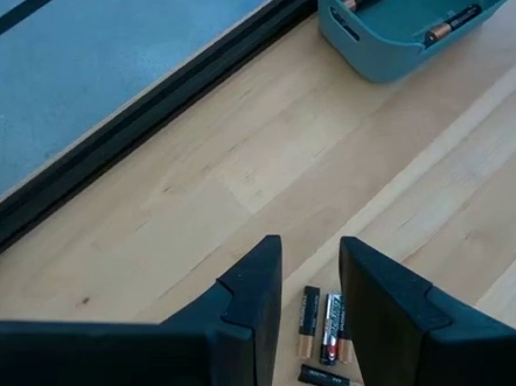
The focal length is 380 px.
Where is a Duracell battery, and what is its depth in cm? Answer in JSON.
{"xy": [309, 306], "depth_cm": 23.7}
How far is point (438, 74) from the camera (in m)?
0.30
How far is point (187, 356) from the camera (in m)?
0.04
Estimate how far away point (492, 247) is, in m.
0.25
